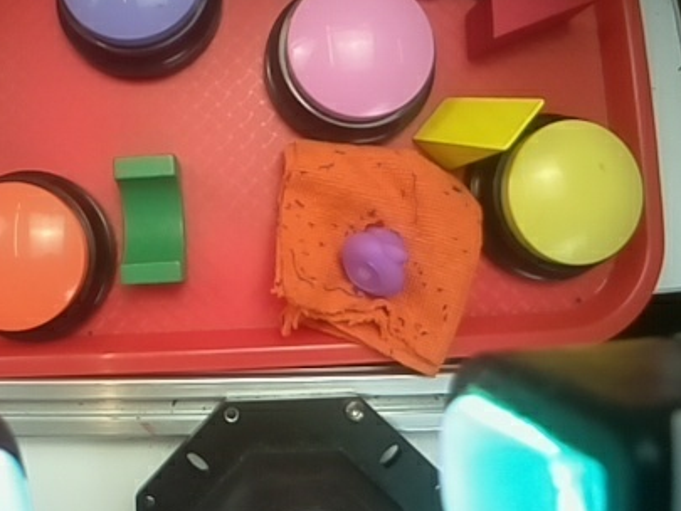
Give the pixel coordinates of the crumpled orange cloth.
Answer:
(421, 212)
